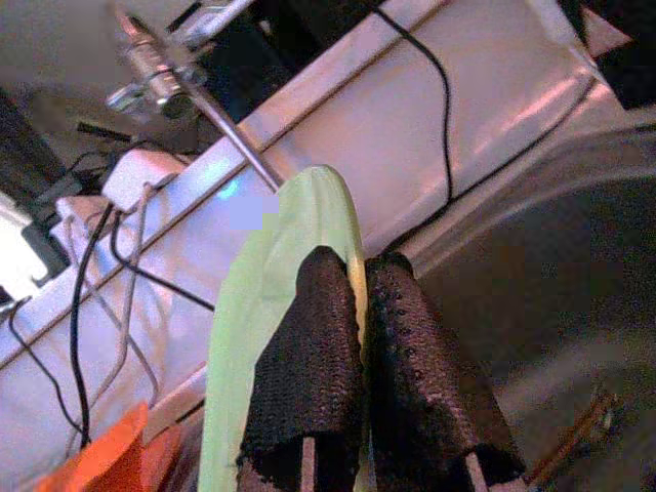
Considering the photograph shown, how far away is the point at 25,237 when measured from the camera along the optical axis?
0.550 meters

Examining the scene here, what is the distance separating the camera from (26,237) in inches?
21.63

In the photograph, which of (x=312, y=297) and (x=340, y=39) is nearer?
(x=312, y=297)

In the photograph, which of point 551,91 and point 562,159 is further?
point 551,91

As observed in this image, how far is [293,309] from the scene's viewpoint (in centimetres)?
7.4

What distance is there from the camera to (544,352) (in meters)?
0.420

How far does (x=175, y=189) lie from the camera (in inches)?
18.80

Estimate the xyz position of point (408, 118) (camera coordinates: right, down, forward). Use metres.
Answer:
(0.097, -0.147, 0.498)

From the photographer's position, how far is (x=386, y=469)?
65mm

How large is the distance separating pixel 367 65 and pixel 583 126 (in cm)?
24.4

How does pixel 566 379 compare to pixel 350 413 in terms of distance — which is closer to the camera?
pixel 350 413

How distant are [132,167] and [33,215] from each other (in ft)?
0.713

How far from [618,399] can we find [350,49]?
1.434ft

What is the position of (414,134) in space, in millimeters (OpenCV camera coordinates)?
(105, -128, 502)

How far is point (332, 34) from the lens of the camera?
491mm

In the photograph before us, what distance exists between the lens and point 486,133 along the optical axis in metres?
0.509

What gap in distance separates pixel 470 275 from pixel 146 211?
35.1cm
